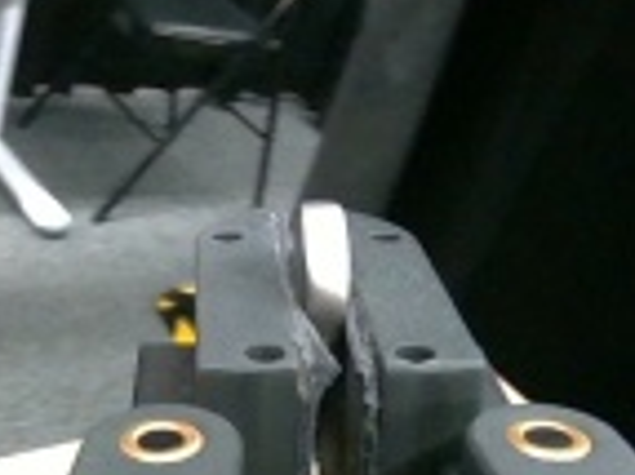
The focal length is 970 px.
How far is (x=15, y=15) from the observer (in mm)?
2010

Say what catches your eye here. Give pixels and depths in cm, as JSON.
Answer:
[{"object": "thin pale handle", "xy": [326, 246], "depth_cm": 10.3}]

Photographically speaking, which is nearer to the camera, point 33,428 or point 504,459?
point 504,459

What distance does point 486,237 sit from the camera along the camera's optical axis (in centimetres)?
154.7

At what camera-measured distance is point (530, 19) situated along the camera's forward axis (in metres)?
1.47

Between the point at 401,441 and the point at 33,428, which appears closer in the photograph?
the point at 401,441

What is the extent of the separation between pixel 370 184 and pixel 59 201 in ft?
2.52

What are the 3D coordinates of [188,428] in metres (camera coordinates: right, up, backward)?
(-0.010, -0.015, -0.075)

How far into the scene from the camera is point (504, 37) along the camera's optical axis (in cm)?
150.7

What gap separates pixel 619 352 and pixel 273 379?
1.37 metres

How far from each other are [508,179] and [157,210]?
3.035ft

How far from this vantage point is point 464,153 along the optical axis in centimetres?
157.1

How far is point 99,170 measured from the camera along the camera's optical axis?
2.24 meters

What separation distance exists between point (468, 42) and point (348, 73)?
0.19 meters

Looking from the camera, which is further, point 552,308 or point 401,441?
point 552,308

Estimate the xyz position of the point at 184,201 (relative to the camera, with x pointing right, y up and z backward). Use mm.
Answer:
(-313, 79, -2239)

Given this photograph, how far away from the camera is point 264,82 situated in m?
2.68

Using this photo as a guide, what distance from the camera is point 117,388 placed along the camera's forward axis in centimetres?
159.2
